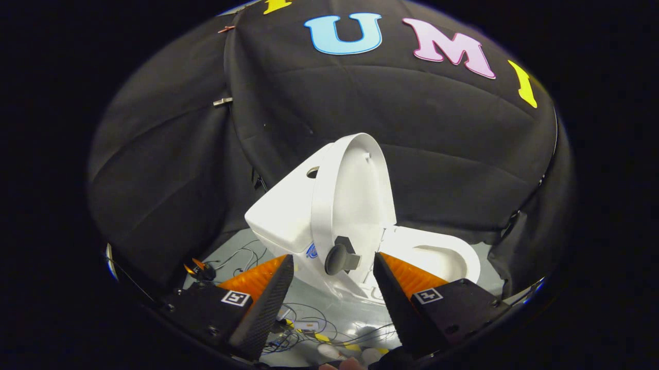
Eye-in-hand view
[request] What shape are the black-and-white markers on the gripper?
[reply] They are square.
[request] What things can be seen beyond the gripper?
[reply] There is dark fabric, some colorful letters, a white plastic object and some cables.
[request] depth of the spot at (281, 210)
[reply] 0.272 metres
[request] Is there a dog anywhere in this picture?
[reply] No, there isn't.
[request] Which one's further back, point (280, 230) or point (447, 99)?
[reply] point (447, 99)
[request] How distant is the spot at (281, 210) from point (280, 230)?
[reply] 0.048 metres
[request] Please report the distance between the lens and point (278, 220).
[reply] 0.254 metres
